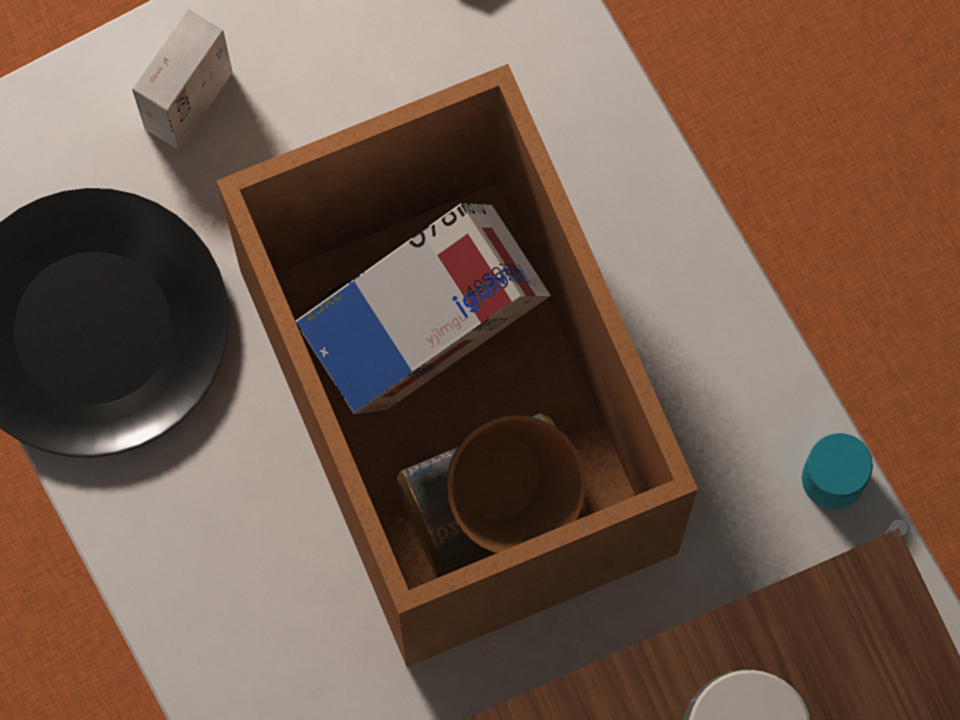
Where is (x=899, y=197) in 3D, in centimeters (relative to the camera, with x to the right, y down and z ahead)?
(40.3, -15.6, 327.6)

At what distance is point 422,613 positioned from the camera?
2.120 meters

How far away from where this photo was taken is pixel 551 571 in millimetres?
2170

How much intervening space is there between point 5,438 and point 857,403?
31.76 inches

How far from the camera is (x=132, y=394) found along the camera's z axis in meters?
2.339

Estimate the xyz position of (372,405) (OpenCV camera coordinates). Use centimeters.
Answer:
(-6.7, 2.8, 213.3)

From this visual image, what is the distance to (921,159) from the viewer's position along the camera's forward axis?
3.285 metres

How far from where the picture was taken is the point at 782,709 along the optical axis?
196.2cm

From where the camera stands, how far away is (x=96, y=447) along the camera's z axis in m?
2.315

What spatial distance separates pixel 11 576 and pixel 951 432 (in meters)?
0.895

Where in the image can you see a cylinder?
(837,471)

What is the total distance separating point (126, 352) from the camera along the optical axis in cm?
234.7

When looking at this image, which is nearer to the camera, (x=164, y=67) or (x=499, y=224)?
(x=499, y=224)

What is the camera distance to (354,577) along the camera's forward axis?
7.591 feet

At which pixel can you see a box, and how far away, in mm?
(183, 79), 2304 mm

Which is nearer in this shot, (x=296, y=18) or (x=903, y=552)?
(x=903, y=552)

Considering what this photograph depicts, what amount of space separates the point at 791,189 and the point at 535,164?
3.794 ft

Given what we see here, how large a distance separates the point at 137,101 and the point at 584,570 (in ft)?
1.469
